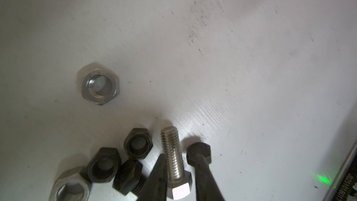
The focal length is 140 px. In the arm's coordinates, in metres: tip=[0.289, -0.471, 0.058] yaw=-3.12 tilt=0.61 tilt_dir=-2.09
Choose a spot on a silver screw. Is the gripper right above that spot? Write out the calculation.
Silver screw: pixel (173, 160)
Spot straight below the gripper: (173, 150)
Error right in the image ~ 0.000 m
Error up in the image ~ -0.008 m
Image right, in the arm's axes = (cos(yaw), sin(yaw)) = (cos(-3.12), sin(-3.12)) = (-1.000, -0.022)
Image up, in the arm's axes = (-sin(yaw), cos(yaw)) = (0.022, -1.000)
Move = error right * image right + error up * image up = 0.000 * (-1.000, -0.022) + (-0.008) * (0.022, -1.000) = (0.000, 0.008) m
Goal = tip + move = (0.289, -0.471) + (0.000, 0.008) = (0.289, -0.463) m
Distance to move = sqrt(0.000**2 + 0.008**2) = 0.008 m
Lined up (within 0.02 m)? 0.008 < 0.02, so yes
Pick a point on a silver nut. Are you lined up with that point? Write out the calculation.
Silver nut: pixel (99, 84)
Spot straight below the gripper: (173, 150)
Error right in the image ~ -0.055 m
Error up in the image ~ 0.050 m
Image right, in the arm's axes = (cos(yaw), sin(yaw)) = (cos(-3.12), sin(-3.12)) = (-1.000, -0.022)
Image up, in the arm's axes = (-sin(yaw), cos(yaw)) = (0.022, -1.000)
Move = error right * image right + error up * image up = -0.055 * (-1.000, -0.022) + 0.050 * (0.022, -1.000) = (0.056, -0.049) m
Goal = tip + move = (0.289, -0.471) + (0.056, -0.049) = (0.345, -0.520) m
Distance to move = sqrt(0.056**2 + (-0.049)**2) = 0.074 m
Lined up (within 0.02 m)? 0.074 >= 0.02, so no
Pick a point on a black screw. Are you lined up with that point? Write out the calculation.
Black screw: pixel (127, 179)
Spot straight below the gripper: (173, 150)
Error right in the image ~ -0.035 m
Error up in the image ~ -0.014 m
Image right, in the arm's axes = (cos(yaw), sin(yaw)) = (cos(-3.12), sin(-3.12)) = (-1.000, -0.022)
Image up, in the arm's axes = (-sin(yaw), cos(yaw)) = (0.022, -1.000)
Move = error right * image right + error up * image up = -0.035 * (-1.000, -0.022) + (-0.014) * (0.022, -1.000) = (0.035, 0.015) m
Goal = tip + move = (0.289, -0.471) + (0.035, 0.015) = (0.324, -0.456) m
Distance to move = sqrt(0.035**2 + 0.015**2) = 0.038 m
Lined up (within 0.02 m)? 0.038 >= 0.02, so no
